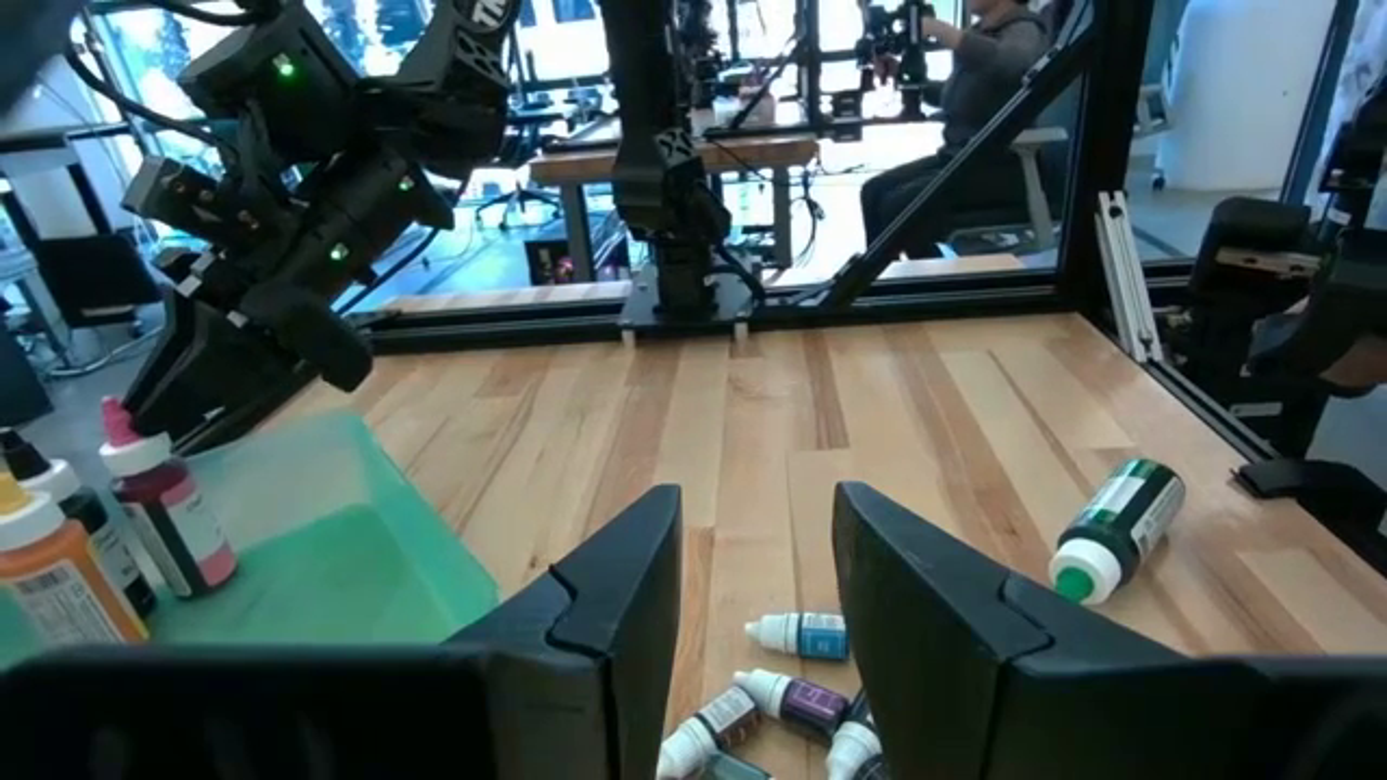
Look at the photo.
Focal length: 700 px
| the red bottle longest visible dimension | 11.6 cm |
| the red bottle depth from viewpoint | 37.4 cm |
